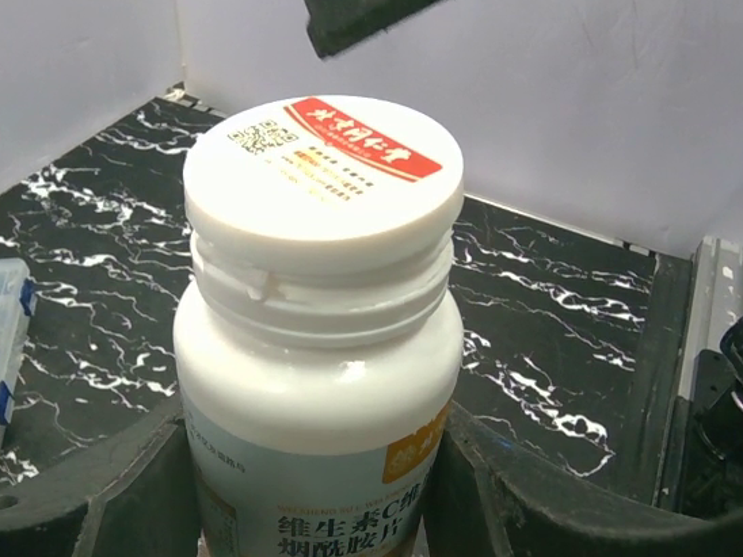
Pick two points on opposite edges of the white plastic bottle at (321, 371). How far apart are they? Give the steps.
True span ~ 4.4 cm
Endpoints: (178, 371), (458, 371)
Span in pixels = 458 - 178 = 280 px
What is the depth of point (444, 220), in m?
0.074
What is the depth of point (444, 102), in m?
0.709
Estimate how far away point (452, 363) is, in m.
0.091
